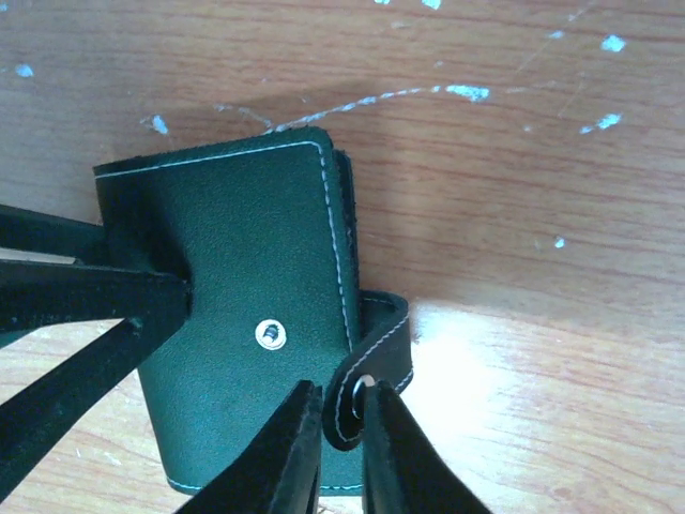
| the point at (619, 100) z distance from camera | 4.0 in. |
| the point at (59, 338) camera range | 6.2 in. |
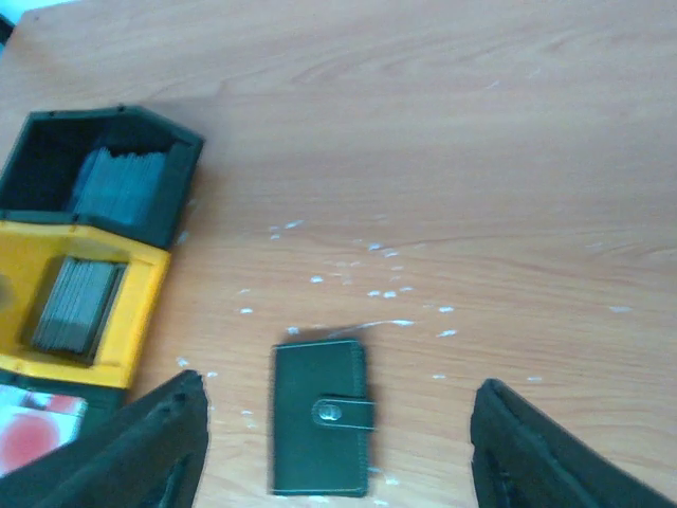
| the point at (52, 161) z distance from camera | 17.2 in. |
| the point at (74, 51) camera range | 22.9 in. |
